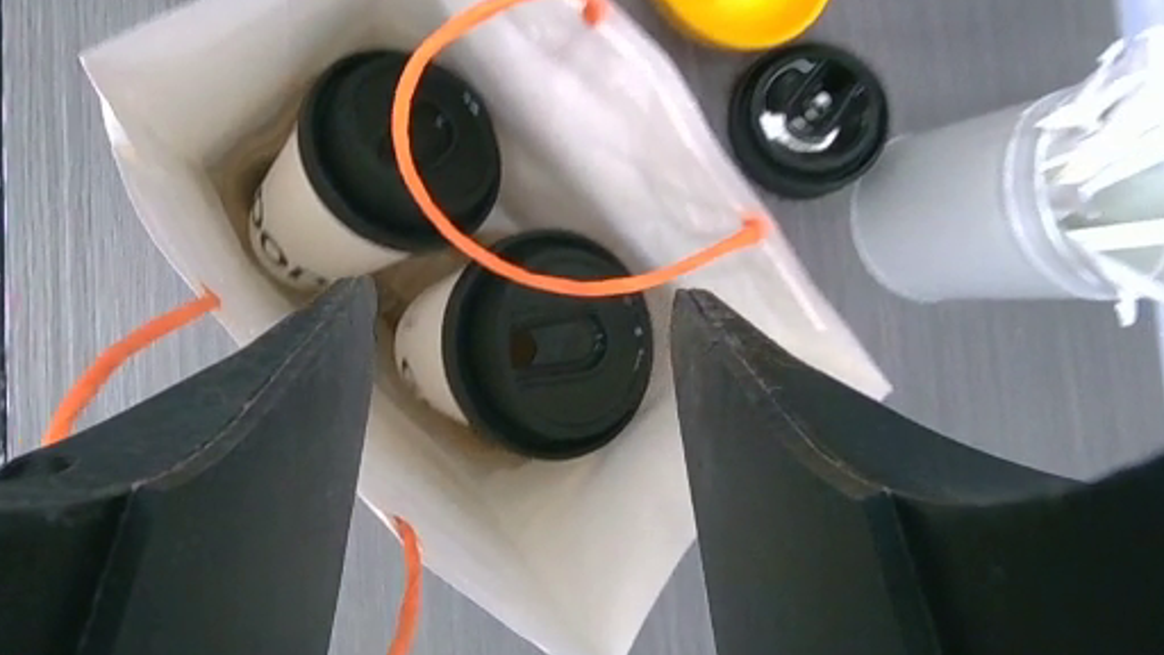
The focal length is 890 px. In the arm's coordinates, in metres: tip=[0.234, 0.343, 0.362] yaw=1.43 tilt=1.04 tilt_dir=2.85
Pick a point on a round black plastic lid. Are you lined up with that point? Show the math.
Round black plastic lid: pixel (346, 151)
Spot straight below the gripper: (371, 322)
Gap right in the image ~ -0.022 m
Gap up in the image ~ 0.063 m
Image right, in the arm's axes = (cos(yaw), sin(yaw)) = (cos(1.43), sin(1.43)) = (0.140, 0.990)
Image up, in the arm's axes = (-sin(yaw), cos(yaw)) = (-0.990, 0.140)
Move = gap right * image right + gap up * image up = -0.022 * (0.140, 0.990) + 0.063 * (-0.990, 0.140) = (-0.065, -0.013) m
New position = tip + move = (0.234, 0.343) + (-0.065, -0.013) = (0.169, 0.330) m
Distance to move = sqrt((-0.065)**2 + (-0.013)**2) = 0.066 m
Lined up (within 0.02 m)? 0.066 >= 0.02, so no
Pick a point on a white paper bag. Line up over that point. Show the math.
White paper bag: pixel (564, 549)
Spot straight below the gripper: (371, 322)
Gap right in the image ~ 0.051 m
Gap up in the image ~ -0.076 m
Image right, in the arm's axes = (cos(yaw), sin(yaw)) = (cos(1.43), sin(1.43)) = (0.140, 0.990)
Image up, in the arm's axes = (-sin(yaw), cos(yaw)) = (-0.990, 0.140)
Move = gap right * image right + gap up * image up = 0.051 * (0.140, 0.990) + (-0.076) * (-0.990, 0.140) = (0.082, 0.040) m
New position = tip + move = (0.234, 0.343) + (0.082, 0.040) = (0.316, 0.383) m
Distance to move = sqrt(0.082**2 + 0.040**2) = 0.091 m
Lined up before moving (within 0.02 m)? 0.091 >= 0.02, so no
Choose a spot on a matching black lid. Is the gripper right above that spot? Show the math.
Matching black lid: pixel (808, 110)
Spot straight below the gripper: (371, 322)
Gap right in the image ~ 0.237 m
Gap up in the image ~ 0.121 m
Image right, in the arm's axes = (cos(yaw), sin(yaw)) = (cos(1.43), sin(1.43)) = (0.140, 0.990)
Image up, in the arm's axes = (-sin(yaw), cos(yaw)) = (-0.990, 0.140)
Move = gap right * image right + gap up * image up = 0.237 * (0.140, 0.990) + 0.121 * (-0.990, 0.140) = (-0.087, 0.252) m
New position = tip + move = (0.234, 0.343) + (-0.087, 0.252) = (0.147, 0.595) m
Distance to move = sqrt((-0.087)**2 + 0.252**2) = 0.267 m
Lined up (within 0.02 m)? 0.267 >= 0.02, so no
